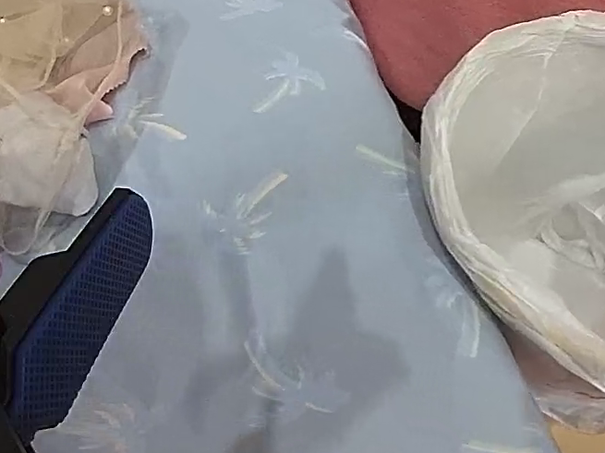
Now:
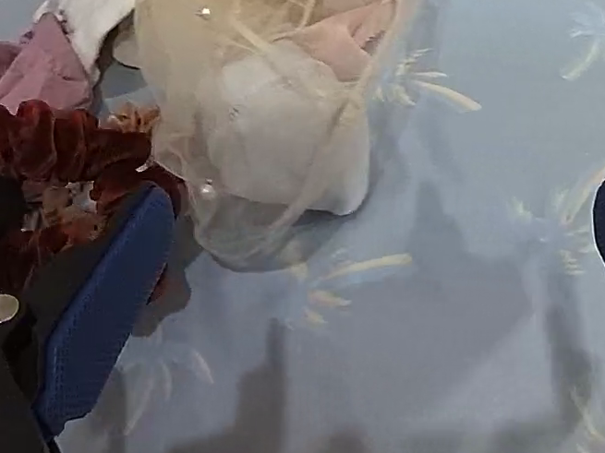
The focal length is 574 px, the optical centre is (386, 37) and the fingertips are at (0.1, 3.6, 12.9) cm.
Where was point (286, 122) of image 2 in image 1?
[31, 146]
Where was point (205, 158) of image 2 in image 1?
out of view
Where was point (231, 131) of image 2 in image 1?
out of view
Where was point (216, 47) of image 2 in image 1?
out of view
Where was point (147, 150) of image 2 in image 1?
out of view
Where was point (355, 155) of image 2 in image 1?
[80, 170]
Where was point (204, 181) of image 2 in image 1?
out of view
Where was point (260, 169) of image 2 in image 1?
[18, 181]
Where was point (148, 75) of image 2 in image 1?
out of view
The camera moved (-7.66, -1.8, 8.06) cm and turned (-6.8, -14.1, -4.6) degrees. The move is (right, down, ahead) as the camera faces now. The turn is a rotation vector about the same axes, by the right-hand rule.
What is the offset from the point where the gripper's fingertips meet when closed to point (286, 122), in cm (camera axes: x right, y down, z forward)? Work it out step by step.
Same point in image 1: (31, 146)
Lens distortion: too large to triangulate
Estimated depth ≈ 19.2 cm
Right of the camera = (x - centre x) * depth / focal length = (286 - 386) * 19.2 / 574 = -3.3 cm
Down from the camera = (y - centre y) * depth / focal length = (122 - 37) * 19.2 / 574 = 2.8 cm
From the fingertips = (right, down, depth) - fingertips = (-3.3, 2.8, 19.2) - (0.1, 3.6, 12.9) = (-3.4, -0.8, 6.3) cm
Is that point where the fingertips would close? no
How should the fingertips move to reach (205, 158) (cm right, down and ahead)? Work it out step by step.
Same point in image 1: out of view, so can't triangulate
Estimated depth ≈ 18.7 cm
Right of the camera ≈ -6.2 cm
Down from the camera ≈ 4.2 cm
From the fingertips = (right, down, depth) - fingertips = (-6.2, 4.2, 18.7) - (0.1, 3.6, 12.9) = (-6.3, 0.6, 5.8) cm
Is that point where the fingertips would close? no
